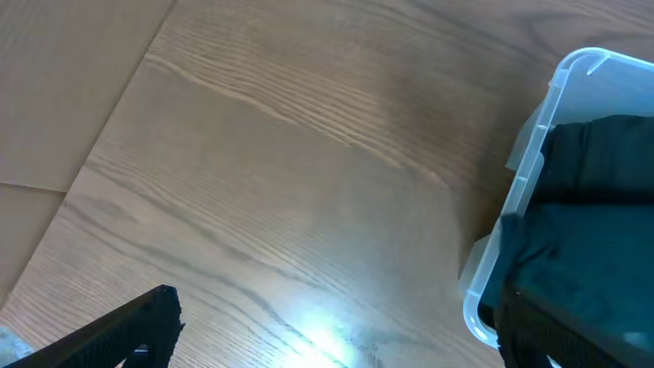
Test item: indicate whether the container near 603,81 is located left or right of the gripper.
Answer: right
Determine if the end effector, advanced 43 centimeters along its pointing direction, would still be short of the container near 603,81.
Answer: no
